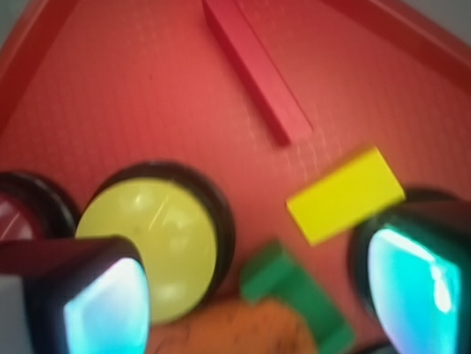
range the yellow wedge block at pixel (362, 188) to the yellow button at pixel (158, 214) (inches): 4.2
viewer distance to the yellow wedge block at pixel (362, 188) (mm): 166
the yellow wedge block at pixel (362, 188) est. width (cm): 3.1
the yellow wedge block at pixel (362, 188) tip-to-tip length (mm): 60
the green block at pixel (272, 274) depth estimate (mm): 149
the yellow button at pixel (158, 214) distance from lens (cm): 14.3
